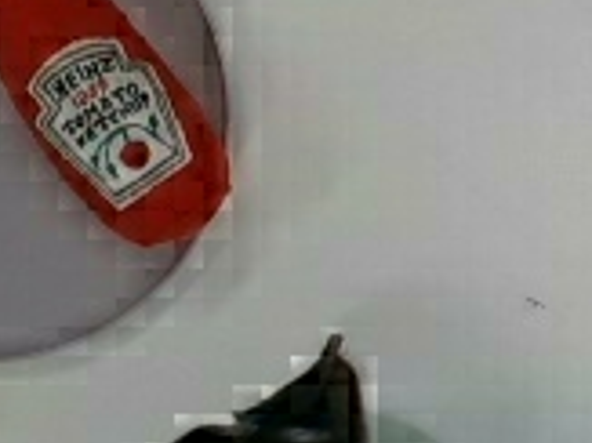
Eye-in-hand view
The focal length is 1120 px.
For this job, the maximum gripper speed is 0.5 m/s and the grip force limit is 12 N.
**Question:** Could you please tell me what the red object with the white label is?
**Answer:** It is a Heinz tomato ketchup bottle, or a model of one.

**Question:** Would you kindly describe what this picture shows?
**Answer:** A red Heinz tomato ketchup bottle lies over a round, greyish plate-like object on a pale surface, with a dark pointed object at the bottom edge.

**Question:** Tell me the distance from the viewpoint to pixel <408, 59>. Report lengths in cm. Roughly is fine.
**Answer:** about 57 centimetres

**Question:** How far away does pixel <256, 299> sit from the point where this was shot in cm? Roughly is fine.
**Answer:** about 57 centimetres

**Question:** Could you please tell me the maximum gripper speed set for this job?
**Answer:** The maximum gripper speed is 0.5 m/s.

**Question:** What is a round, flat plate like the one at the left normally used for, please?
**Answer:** A plate is normally used for holding or serving food.

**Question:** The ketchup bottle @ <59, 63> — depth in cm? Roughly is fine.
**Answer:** about 52 centimetres

